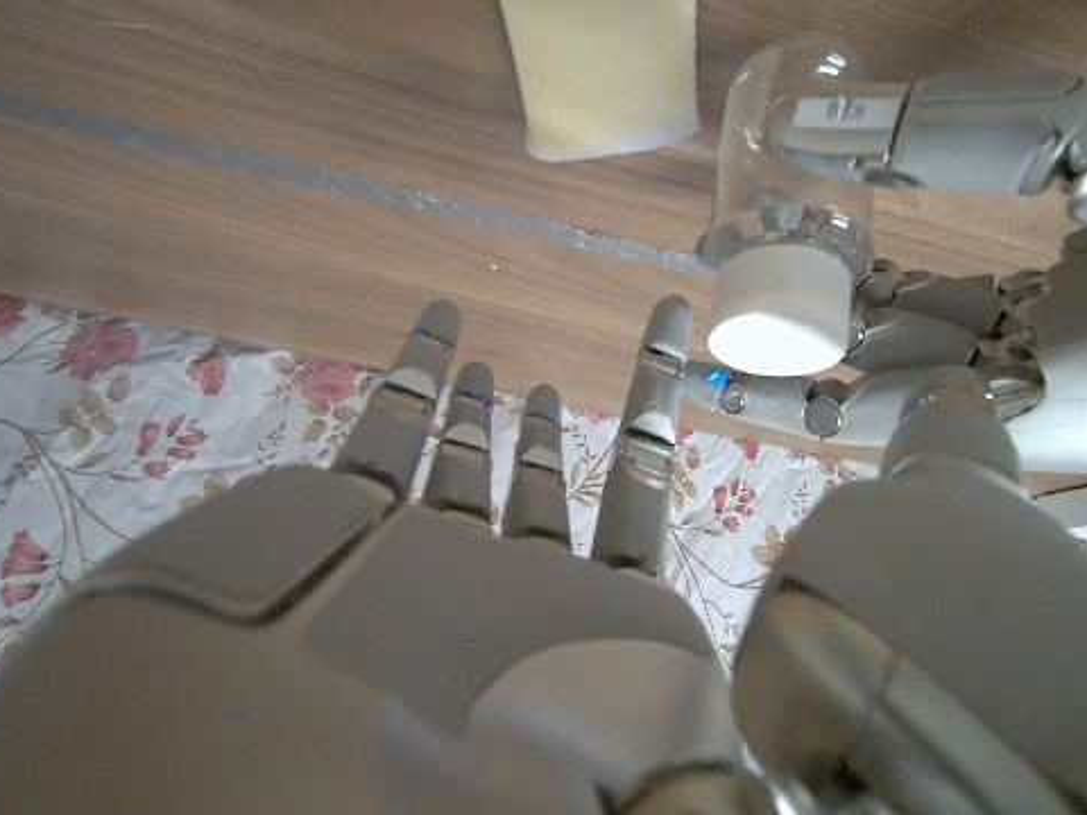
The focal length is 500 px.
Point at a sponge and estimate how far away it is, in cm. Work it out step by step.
Position in the image: (601, 48)
Endpoints: (520, 81), (694, 75)
Apparent size = sqrt((694 - 520)^2 + (81 - 75)^2) = 174 px
Physical size: about 7.1 cm
Distance from the camera = focal length * physical size / apparent size = 500 * 7.1 / 174 = 20.4 cm
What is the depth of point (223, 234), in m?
0.35
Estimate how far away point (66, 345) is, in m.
0.48
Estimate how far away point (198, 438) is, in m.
0.49
